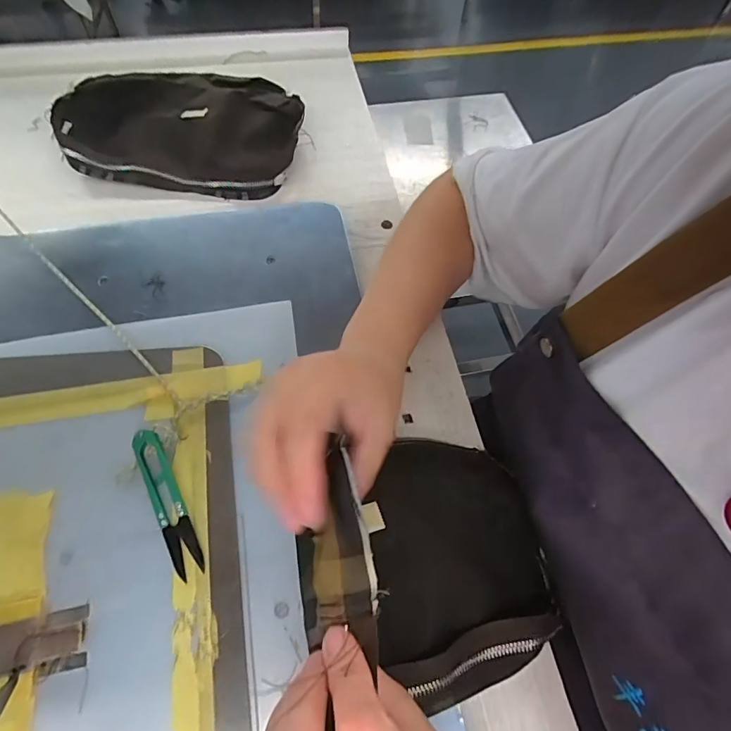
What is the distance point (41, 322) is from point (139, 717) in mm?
305

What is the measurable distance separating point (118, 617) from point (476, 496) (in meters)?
0.252

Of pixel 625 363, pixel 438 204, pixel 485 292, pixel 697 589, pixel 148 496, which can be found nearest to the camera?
pixel 697 589

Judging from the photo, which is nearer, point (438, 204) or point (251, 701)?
point (251, 701)

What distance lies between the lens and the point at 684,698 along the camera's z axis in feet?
0.642

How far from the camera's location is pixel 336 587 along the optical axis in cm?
19.1

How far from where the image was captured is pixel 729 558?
19.5 centimetres

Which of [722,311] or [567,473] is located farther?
[567,473]

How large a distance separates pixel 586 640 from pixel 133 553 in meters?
0.281

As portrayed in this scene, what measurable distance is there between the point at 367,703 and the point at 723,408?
0.651ft

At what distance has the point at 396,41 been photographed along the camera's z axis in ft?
7.338

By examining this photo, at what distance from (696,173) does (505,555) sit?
25.2 cm

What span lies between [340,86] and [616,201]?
0.457 metres

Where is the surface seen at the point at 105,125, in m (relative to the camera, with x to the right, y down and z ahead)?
(-0.284, -0.262, 0.486)

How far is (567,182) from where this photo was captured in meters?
0.273

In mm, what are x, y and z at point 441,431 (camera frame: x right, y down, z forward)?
(62, 53, 361)

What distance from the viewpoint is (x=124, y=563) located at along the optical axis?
0.969ft

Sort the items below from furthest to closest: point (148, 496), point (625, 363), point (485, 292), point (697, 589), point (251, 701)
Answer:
point (485, 292) → point (148, 496) → point (251, 701) → point (625, 363) → point (697, 589)

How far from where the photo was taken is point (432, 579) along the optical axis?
0.293m

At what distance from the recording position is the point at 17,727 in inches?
10.01

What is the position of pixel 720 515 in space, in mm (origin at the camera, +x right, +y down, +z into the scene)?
(162, 68, 203)

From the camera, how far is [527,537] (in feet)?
1.044

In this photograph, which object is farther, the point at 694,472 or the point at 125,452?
the point at 125,452
